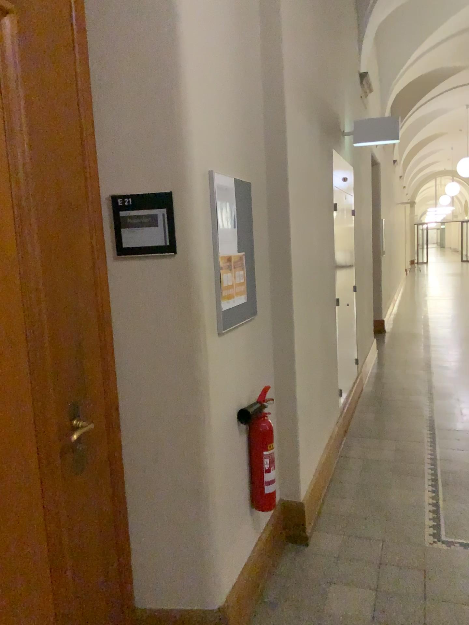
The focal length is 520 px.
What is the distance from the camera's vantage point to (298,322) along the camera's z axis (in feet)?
9.34

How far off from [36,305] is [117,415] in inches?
23.3

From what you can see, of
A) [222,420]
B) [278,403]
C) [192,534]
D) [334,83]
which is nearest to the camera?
[192,534]

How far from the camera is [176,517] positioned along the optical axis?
6.24ft

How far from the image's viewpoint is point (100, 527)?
1.76m

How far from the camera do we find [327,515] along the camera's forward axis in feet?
9.57

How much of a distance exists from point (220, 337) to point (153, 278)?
0.40 m

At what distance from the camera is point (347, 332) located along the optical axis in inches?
182

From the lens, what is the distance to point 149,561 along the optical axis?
75.9 inches

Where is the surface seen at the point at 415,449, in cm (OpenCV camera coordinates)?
(130, 103, 371)

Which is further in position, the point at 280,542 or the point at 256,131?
the point at 280,542

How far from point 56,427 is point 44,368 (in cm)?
19

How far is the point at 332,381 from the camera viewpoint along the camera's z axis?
372 cm

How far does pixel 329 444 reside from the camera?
11.3 feet

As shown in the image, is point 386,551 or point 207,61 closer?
point 207,61

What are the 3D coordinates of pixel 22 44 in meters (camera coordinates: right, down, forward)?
(-0.59, -0.72, 1.43)

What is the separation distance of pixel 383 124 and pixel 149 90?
3.07m

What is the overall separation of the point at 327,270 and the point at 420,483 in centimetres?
145

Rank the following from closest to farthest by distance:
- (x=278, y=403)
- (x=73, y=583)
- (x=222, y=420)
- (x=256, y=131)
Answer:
(x=73, y=583)
(x=222, y=420)
(x=256, y=131)
(x=278, y=403)

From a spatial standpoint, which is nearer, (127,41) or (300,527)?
(127,41)

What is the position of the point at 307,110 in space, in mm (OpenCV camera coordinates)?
(447, -1178, 3115)

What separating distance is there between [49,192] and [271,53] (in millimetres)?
1454

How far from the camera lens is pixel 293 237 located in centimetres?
270
